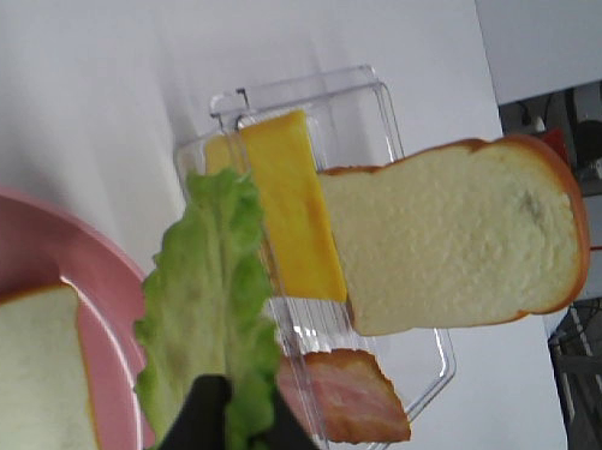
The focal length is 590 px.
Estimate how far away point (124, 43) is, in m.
0.280
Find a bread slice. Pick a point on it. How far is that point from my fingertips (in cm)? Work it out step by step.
Where the fingertips would meet: pixel (229, 417), depth ~ 12.1 cm
Bread slice: pixel (463, 233), depth ~ 31.3 cm
Ahead = object depth - fingertip depth = 31.3 - 12.1 = 19.2 cm
Right of the fingertips ~ 12.3 cm
Down from the fingertips ~ -4.7 cm
Distance = sqrt(ahead**2 + right**2 + down**2) = sqrt(19.2**2 + 12.3**2 + (-4.7)**2) = 23.3 cm
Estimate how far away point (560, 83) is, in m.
0.537
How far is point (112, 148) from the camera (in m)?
0.270
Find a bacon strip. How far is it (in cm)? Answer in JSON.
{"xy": [361, 408], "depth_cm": 25.0}
